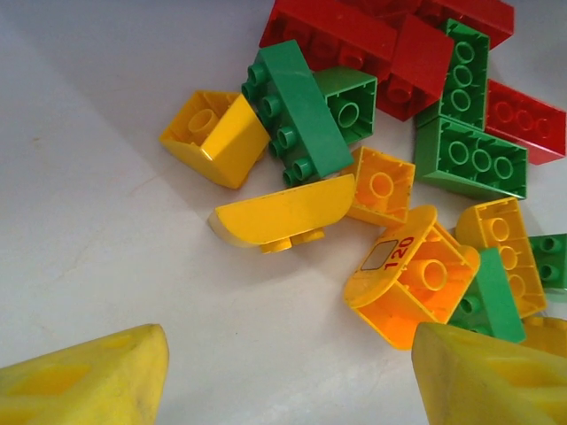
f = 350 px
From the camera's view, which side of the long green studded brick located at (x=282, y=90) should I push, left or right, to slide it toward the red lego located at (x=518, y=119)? Left.
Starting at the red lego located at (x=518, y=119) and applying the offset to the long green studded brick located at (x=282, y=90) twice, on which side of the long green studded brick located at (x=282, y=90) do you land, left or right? Left.
